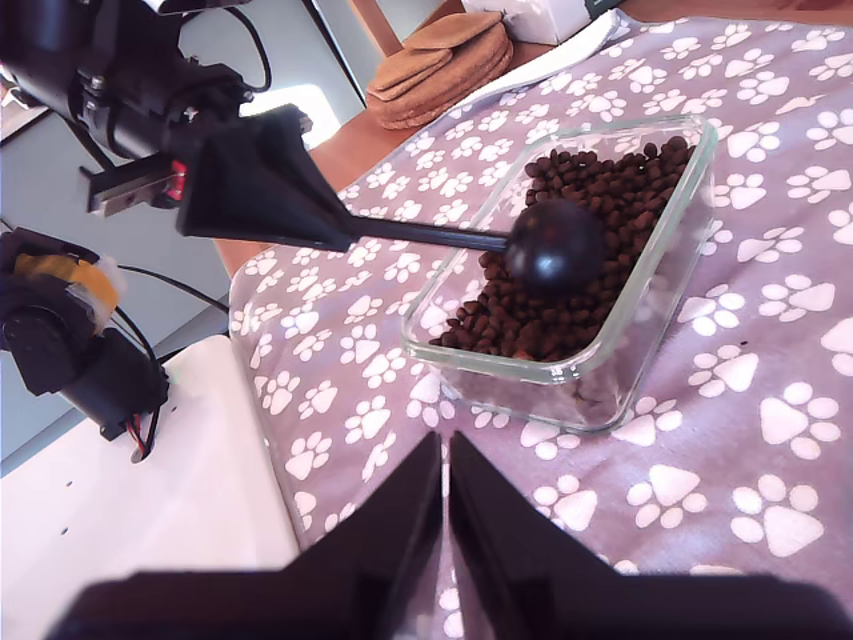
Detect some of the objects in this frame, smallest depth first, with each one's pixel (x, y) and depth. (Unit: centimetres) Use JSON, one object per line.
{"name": "paw print tablecloth", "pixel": [735, 452], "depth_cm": 25.6}
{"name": "brown kibble", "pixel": [645, 220], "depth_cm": 31.5}
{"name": "brown oven mitt", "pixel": [471, 63], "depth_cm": 67.0}
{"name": "brown oven mitt", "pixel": [419, 120], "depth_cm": 68.2}
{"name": "brown oven mitt", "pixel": [403, 66], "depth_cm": 70.3}
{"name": "brown oven mitt", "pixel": [453, 30], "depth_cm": 71.1}

